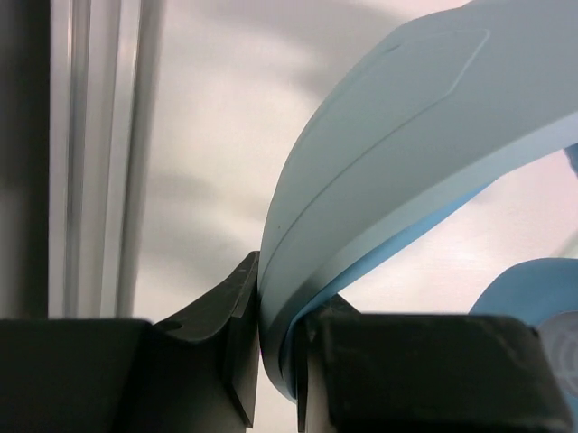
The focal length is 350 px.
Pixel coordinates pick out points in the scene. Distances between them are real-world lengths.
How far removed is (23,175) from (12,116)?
0.110ft

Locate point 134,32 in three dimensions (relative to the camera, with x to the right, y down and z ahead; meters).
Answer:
(-0.083, -0.100, 0.185)

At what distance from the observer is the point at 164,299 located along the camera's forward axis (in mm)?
252

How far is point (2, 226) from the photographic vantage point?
0.674 feet

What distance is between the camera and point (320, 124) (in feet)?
0.338

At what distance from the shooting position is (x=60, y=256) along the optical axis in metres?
0.224

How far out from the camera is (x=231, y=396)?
71 mm

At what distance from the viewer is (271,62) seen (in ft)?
0.685

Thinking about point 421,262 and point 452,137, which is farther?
point 421,262

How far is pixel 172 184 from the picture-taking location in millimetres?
222

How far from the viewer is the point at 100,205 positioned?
0.714ft

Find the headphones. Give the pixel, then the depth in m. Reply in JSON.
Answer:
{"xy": [388, 171], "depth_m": 0.071}

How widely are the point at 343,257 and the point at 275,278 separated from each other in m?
0.025

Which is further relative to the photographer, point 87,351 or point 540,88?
point 540,88

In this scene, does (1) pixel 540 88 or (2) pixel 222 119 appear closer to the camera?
(1) pixel 540 88

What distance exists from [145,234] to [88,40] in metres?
0.114

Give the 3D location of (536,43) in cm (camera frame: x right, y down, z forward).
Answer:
(4.7, -3.4, 6.7)

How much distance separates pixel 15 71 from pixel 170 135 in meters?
0.081

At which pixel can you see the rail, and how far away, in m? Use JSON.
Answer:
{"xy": [99, 153], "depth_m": 0.207}
